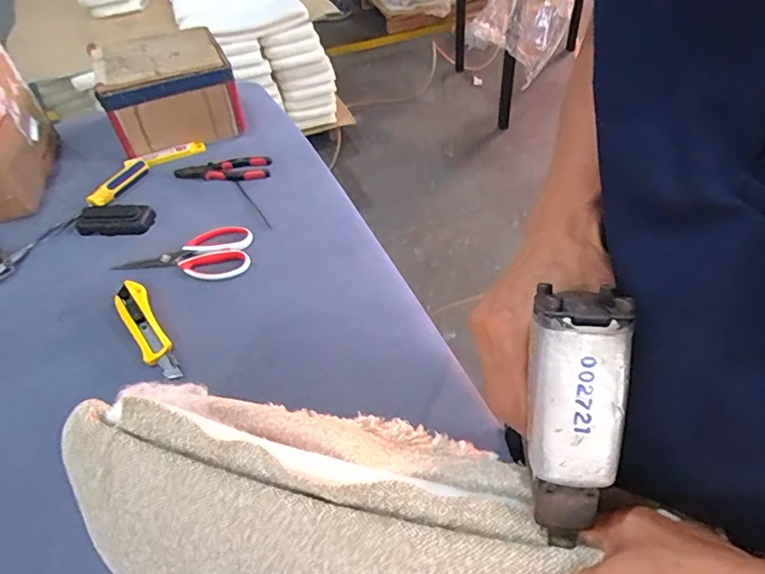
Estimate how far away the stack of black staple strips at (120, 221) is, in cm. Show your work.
Edge pixels: (75, 220), (154, 220)
True size parallel to the image plane ≈ 11.9 cm
Size in pixels = 154 − 75 = 79 px
Focal length ≈ 520 px
Depth = focal length × true size ÷ size in pixels = 520 × 11.9 ÷ 79 = 78.3 cm
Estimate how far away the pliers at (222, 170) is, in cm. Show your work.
Edge pixels: (174, 175), (270, 165)
True size parallel to the image plane ≈ 16.2 cm
Size in pixels = √((270 − 174)² + (175 − 165)²) = 97 px
Depth = focal length × true size ÷ size in pixels = 520 × 16.2 ÷ 97 = 86.8 cm
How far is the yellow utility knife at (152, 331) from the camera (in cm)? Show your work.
Edge pixels: (124, 280), (173, 380)
True size parallel to the image plane ≈ 13.5 cm
Size in pixels = √((173 − 124)² + (380 − 280)²) = 111 px
Depth = focal length × true size ÷ size in pixels = 520 × 13.5 ÷ 111 = 63.2 cm
